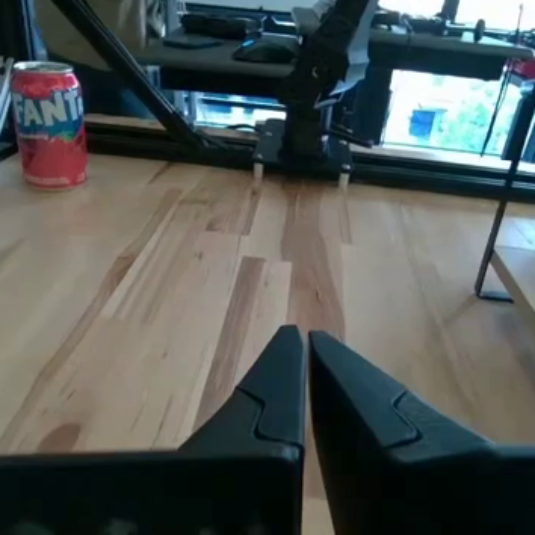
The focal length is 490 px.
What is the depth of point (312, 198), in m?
0.569
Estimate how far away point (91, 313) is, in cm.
34.8
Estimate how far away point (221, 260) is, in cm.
43.0
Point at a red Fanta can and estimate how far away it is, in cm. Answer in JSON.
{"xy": [46, 91], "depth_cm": 46.6}
